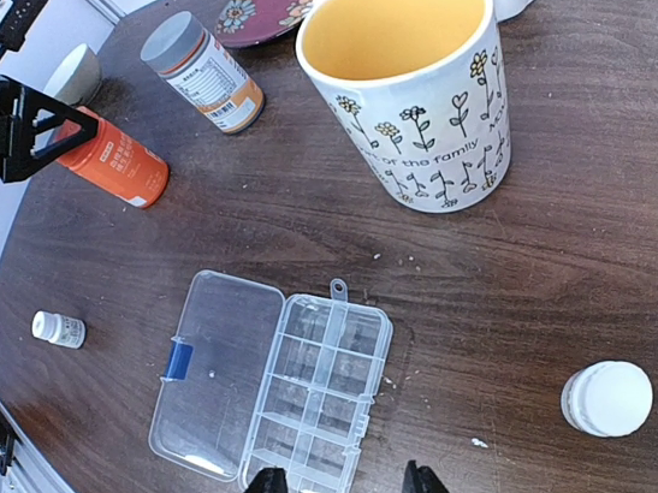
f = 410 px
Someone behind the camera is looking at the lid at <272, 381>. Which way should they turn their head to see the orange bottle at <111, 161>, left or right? left
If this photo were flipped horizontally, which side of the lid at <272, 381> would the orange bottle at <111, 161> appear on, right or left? right
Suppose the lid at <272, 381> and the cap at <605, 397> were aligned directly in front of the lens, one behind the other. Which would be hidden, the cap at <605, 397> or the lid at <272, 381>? the lid
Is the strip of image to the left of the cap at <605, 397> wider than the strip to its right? yes
